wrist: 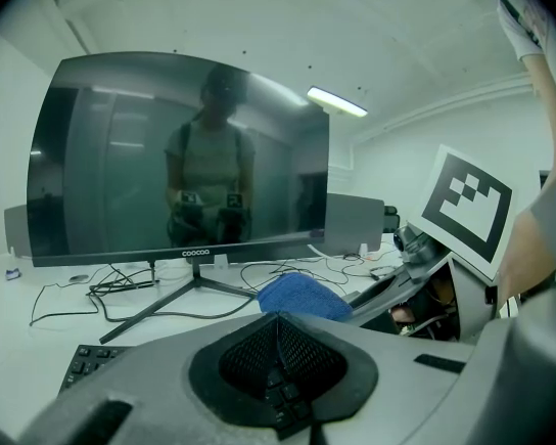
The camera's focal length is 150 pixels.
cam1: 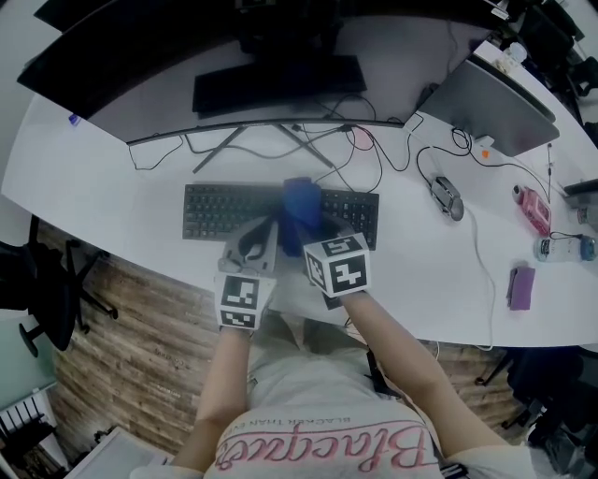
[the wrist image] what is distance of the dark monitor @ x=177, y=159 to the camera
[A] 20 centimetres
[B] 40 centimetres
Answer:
A
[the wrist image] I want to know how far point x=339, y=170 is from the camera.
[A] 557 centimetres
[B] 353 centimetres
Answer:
B
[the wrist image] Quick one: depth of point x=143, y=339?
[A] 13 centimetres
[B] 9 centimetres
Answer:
A
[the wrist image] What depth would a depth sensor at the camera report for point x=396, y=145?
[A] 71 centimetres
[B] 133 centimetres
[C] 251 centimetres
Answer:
C
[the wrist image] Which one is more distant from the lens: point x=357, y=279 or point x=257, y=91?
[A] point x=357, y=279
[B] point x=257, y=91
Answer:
A
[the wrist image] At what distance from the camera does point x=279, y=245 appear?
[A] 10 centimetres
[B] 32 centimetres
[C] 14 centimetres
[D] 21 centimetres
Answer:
B
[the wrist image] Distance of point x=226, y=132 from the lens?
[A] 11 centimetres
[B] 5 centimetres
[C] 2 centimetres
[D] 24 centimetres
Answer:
D
